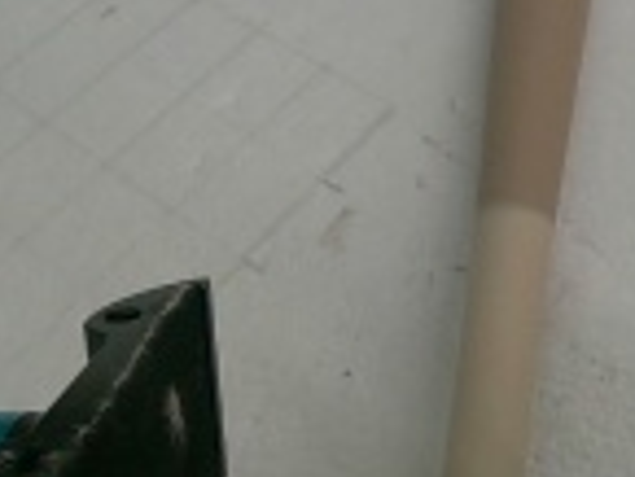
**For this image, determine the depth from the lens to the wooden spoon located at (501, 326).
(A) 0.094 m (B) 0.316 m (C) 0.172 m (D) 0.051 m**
(C) 0.172 m

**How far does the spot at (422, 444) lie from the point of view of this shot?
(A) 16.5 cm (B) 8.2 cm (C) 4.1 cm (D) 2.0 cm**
(A) 16.5 cm

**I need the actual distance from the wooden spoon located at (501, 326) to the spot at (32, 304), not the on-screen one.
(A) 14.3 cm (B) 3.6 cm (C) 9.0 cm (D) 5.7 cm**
(C) 9.0 cm

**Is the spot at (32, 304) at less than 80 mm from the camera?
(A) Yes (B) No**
(B) No

